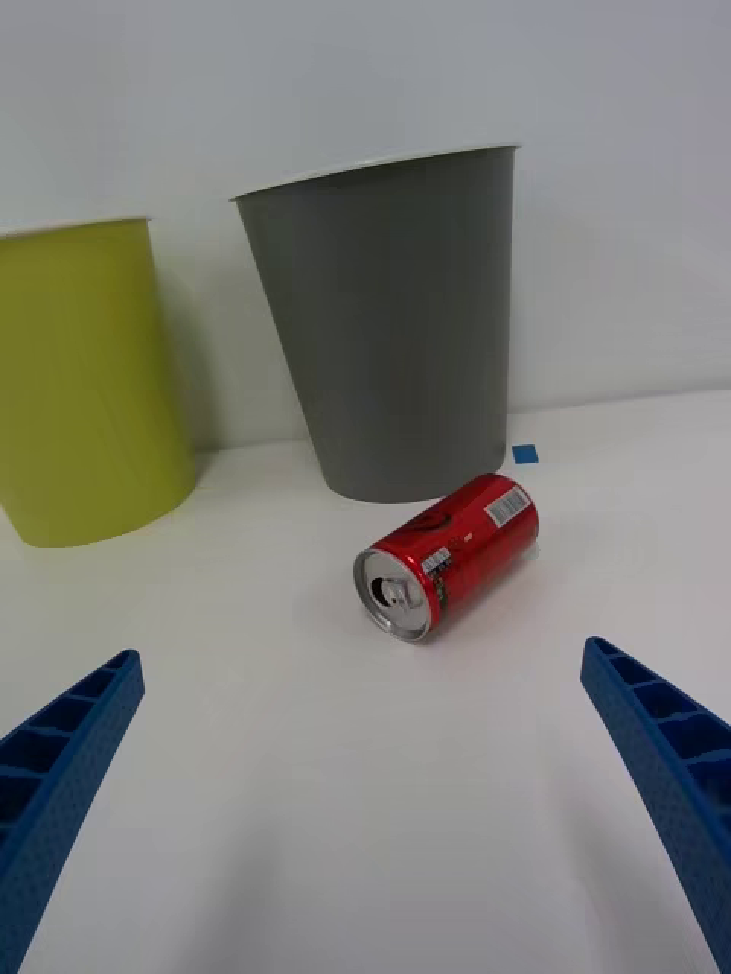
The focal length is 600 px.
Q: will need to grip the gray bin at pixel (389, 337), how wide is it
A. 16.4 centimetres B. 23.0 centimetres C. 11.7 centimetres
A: A. 16.4 centimetres
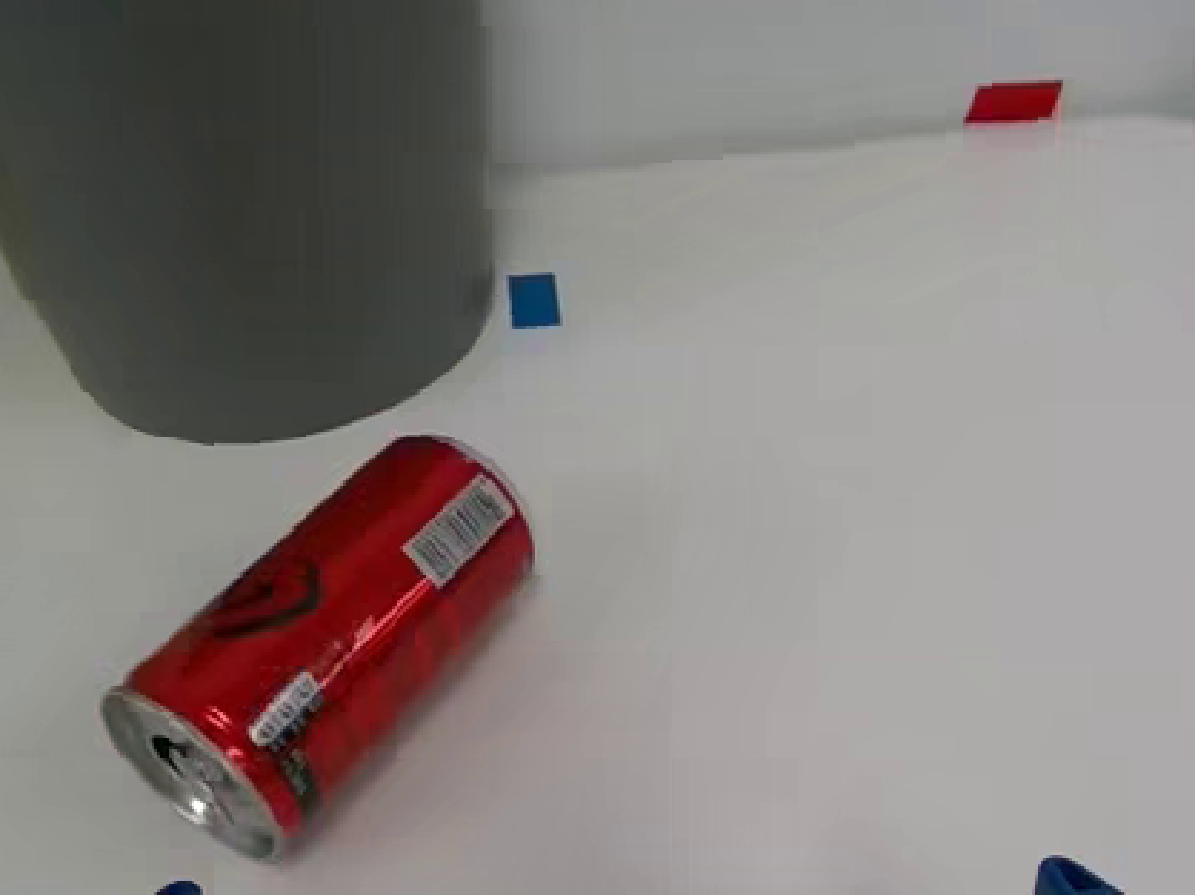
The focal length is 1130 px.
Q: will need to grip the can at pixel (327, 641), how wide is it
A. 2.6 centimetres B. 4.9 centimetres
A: B. 4.9 centimetres
